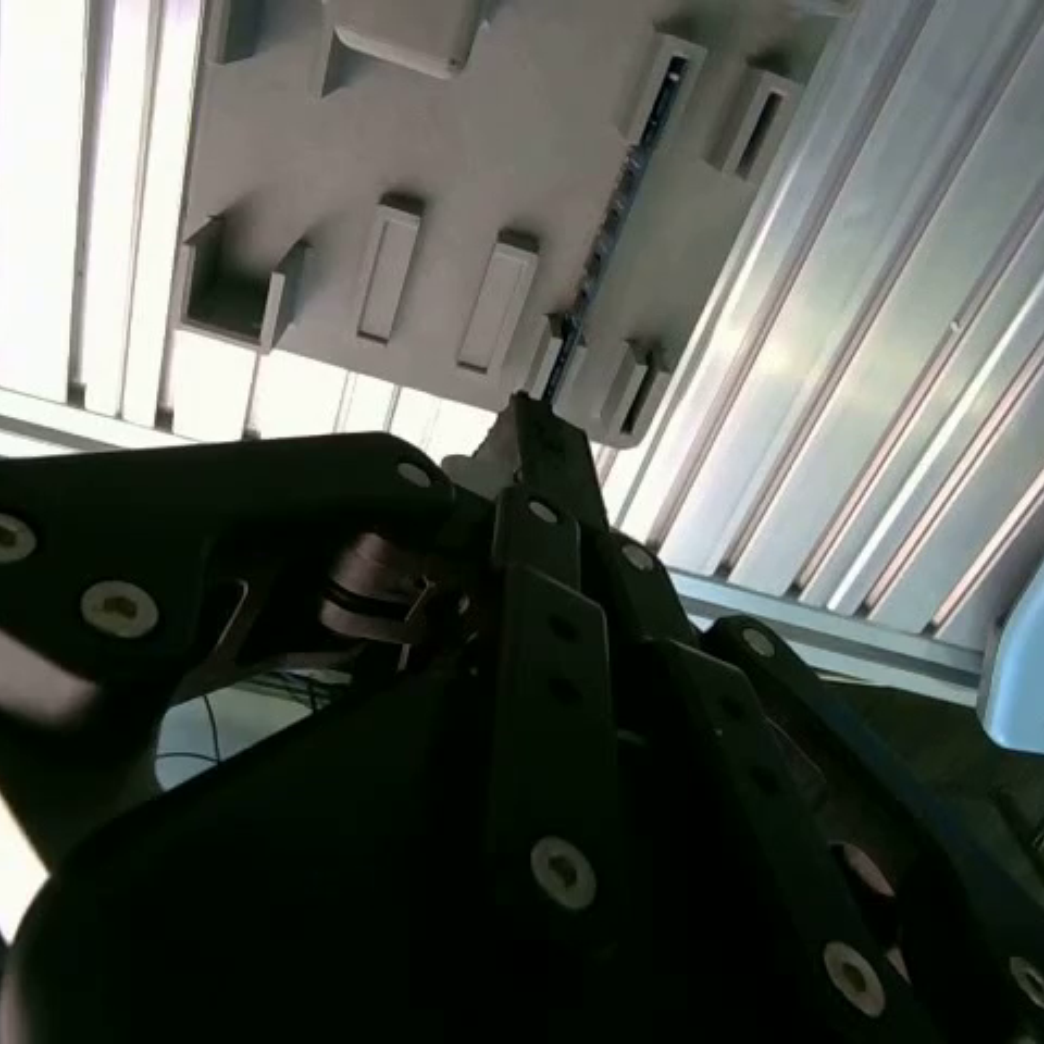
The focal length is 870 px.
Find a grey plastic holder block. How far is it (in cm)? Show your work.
Pixel: (510, 272)
Edge pixels: (477, 372), (521, 238)
Apparent size = √((521 - 477)² + (372 - 238)²) = 141 px
Actual size ≈ 5.7 cm
Depth = focal length × actual size / apparent size = 870 × 5.7 / 141 = 35.2 cm
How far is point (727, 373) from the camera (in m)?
0.372
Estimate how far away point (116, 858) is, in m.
0.060
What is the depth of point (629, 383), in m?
0.346
